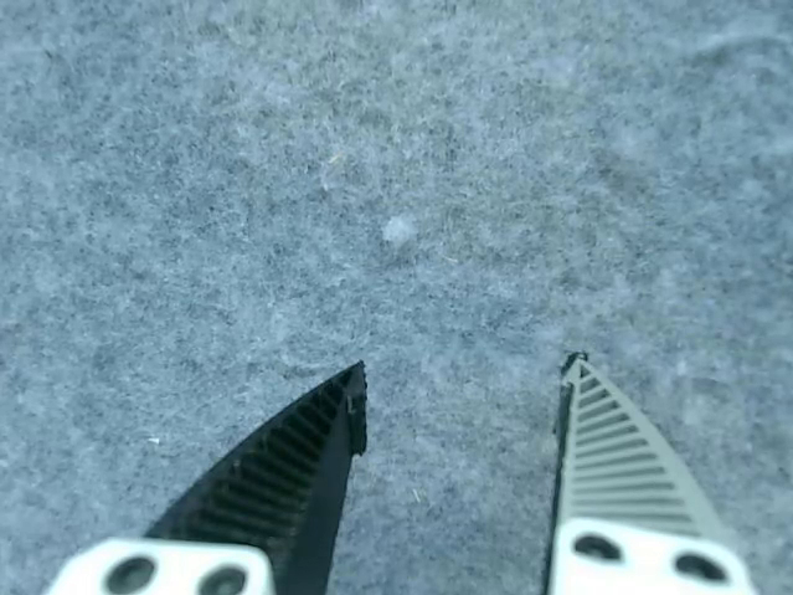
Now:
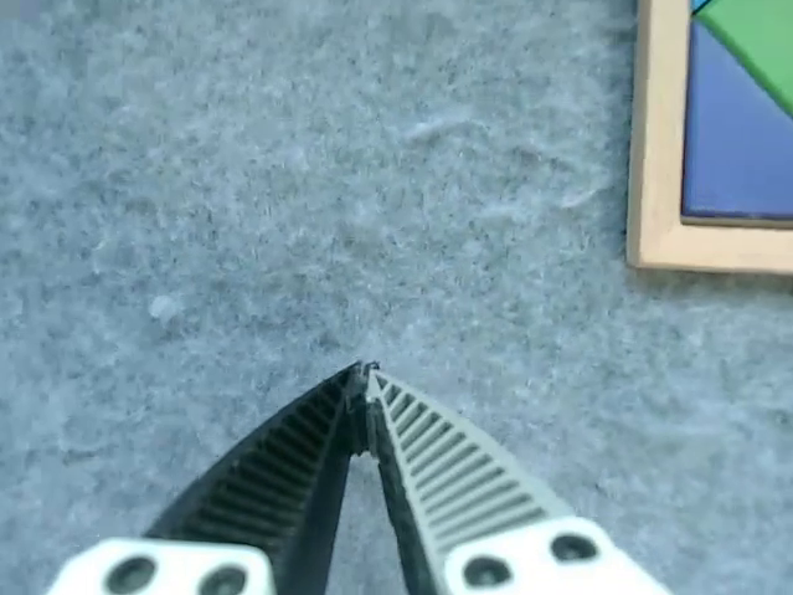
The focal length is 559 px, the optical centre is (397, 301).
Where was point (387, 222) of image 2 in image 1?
[653, 152]
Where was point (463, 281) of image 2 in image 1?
[735, 225]
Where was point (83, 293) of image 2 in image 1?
[310, 209]
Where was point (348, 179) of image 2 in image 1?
[611, 99]
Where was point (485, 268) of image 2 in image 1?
[765, 213]
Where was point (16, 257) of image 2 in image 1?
[243, 167]
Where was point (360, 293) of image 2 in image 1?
[611, 231]
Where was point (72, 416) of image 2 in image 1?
[297, 336]
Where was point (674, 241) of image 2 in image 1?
out of view
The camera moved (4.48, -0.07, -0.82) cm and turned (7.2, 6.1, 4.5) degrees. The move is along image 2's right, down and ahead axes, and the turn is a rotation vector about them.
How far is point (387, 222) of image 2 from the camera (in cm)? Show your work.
Match in image 1: (653, 152)
Lens distortion: small
Without the rotation = (653, 152) rotated by (-7.2, -6.1, -4.5) degrees = (570, 214)
Shift in x = 570 - 387 = 183 px
Pixels from centre = 570 - 397 = 173 px
Depth = (focal length * move right - pixels from centre * move ahead) / shift = (559 * 4.48 - 173 * (-0.82)) / 183 = (2504.32 - (-141.86)) / 183 = 2646.18 / 183 = 14.5 cm
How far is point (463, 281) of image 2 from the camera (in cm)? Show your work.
Match in image 1: (735, 225)
Lens distortion: small
Without the rotation = (735, 225) rotated by (-7.2, -6.1, -4.5) degrees = (651, 276)
Shift in x = 651 - 463 = 188 px
Pixels from centre = 651 - 397 = 254 px
Depth = (focal length * move right - pixels from centre * move ahead) / shift = (559 * 4.48 - 254 * (-0.82)) / 188 = (2504.32 - (-208.28)) / 188 = 2712.6 / 188 = 14.4 cm
